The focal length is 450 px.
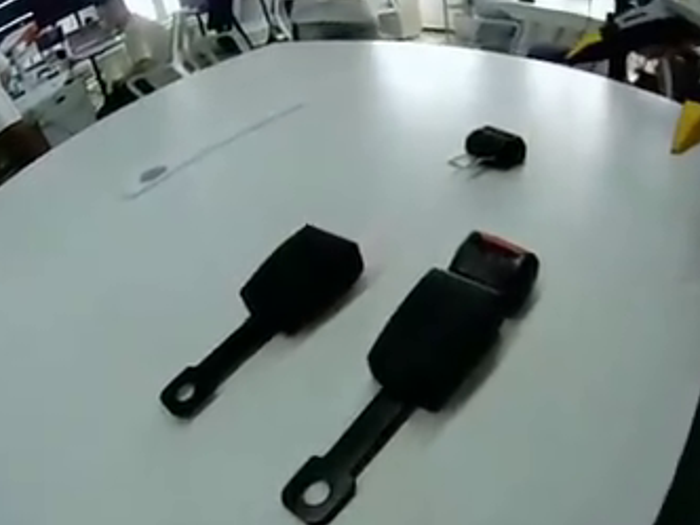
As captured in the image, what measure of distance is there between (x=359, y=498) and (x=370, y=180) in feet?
0.983

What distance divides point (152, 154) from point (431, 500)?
1.928ft

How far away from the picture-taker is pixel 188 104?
30.42 inches

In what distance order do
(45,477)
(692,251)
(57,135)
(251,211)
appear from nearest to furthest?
(45,477) → (692,251) → (251,211) → (57,135)

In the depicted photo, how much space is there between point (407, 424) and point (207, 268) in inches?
8.38

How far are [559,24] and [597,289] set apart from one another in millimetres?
2335

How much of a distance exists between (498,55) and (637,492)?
2.632 feet

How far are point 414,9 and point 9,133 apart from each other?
12.959 ft

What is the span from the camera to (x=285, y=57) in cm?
92.5

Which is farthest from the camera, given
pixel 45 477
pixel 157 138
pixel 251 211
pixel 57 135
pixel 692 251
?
pixel 57 135

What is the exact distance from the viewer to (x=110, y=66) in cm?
229.1

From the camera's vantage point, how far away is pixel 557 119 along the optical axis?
510 millimetres

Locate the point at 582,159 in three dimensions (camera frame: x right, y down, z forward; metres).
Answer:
(0.246, -0.120, 0.424)

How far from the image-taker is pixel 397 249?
33.6cm

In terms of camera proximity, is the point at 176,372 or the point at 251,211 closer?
the point at 176,372

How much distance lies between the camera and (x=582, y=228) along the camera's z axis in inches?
13.11

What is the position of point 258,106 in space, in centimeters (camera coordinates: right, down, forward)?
(-13.9, -25.1, 66.6)

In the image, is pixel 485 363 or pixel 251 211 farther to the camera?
pixel 251 211

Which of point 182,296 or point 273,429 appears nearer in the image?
point 273,429

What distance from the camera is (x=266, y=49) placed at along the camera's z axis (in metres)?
1.055

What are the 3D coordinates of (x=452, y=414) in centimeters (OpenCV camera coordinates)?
(5.6, 7.9, 22.4)

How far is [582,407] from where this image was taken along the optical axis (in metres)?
0.214

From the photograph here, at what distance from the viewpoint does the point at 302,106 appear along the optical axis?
623mm
